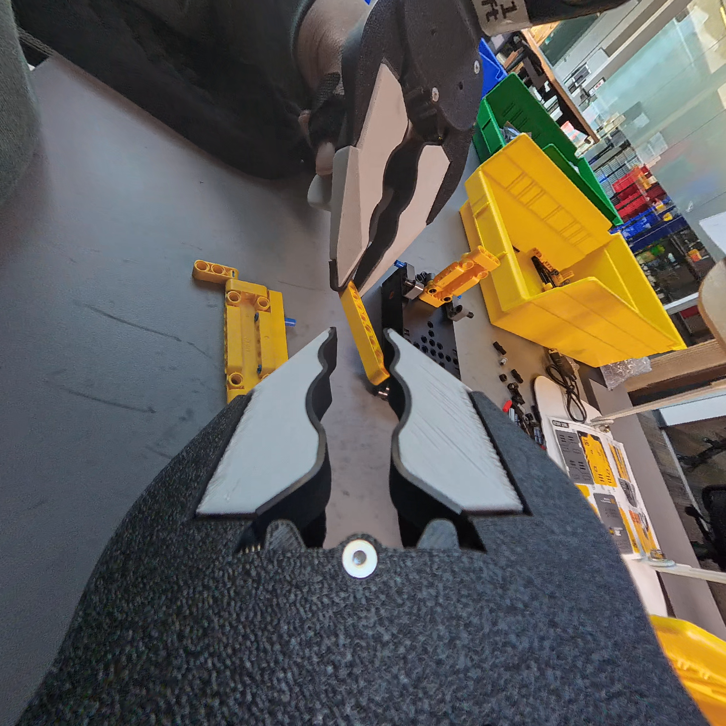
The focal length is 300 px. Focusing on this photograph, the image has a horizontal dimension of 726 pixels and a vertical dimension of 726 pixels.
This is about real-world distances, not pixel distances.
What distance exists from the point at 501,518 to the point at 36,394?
0.161 meters

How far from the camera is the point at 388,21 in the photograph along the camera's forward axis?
0.137 metres

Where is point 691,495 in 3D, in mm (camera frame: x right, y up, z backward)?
(2888, -1169, -2679)

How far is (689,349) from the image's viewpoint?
1944 millimetres

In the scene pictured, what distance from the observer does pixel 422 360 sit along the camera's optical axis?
111mm

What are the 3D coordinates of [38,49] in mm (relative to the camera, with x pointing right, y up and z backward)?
(-181, 175, -170)

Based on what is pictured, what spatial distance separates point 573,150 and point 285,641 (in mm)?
932

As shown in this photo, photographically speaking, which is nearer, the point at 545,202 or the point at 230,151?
the point at 230,151

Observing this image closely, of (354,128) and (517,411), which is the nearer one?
(354,128)

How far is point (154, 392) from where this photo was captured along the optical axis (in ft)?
0.447

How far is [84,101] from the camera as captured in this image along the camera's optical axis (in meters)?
0.171

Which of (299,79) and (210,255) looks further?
(299,79)

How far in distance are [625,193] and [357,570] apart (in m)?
5.987

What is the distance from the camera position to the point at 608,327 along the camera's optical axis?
34.3cm

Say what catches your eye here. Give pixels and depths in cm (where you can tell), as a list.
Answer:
- flat yellow assembly (251, 334): 17.2 cm
- instruction sheet (601, 471): 32.3 cm
- yellow bin (570, 283)

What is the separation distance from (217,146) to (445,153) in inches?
5.91

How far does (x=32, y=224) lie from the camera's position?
135mm

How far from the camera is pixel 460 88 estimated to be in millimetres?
171
